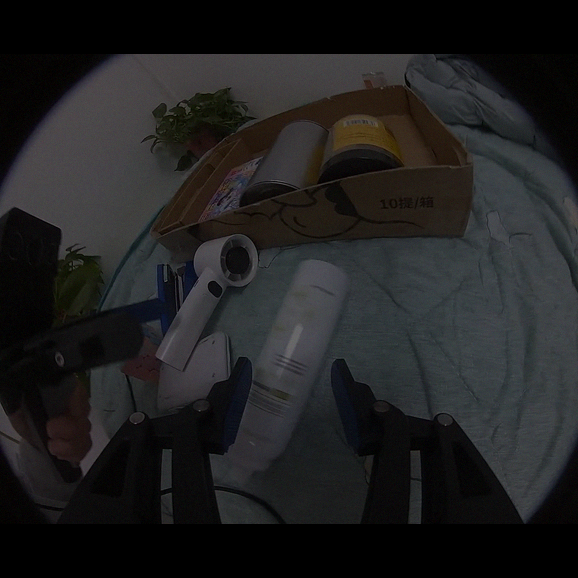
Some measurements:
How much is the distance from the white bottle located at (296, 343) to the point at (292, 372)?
20 mm
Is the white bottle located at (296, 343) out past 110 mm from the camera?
Yes
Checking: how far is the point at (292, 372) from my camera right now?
Somewhere near 143 mm.
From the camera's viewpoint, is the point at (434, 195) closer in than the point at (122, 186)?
Yes
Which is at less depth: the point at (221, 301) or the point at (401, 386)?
Going with the point at (401, 386).
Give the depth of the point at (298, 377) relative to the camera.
That's 144 mm.
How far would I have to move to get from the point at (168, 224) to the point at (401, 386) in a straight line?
Roughly 434 mm.
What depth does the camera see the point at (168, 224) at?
Somewhere near 359 mm.
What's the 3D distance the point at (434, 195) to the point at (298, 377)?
That's roughly 166 mm.
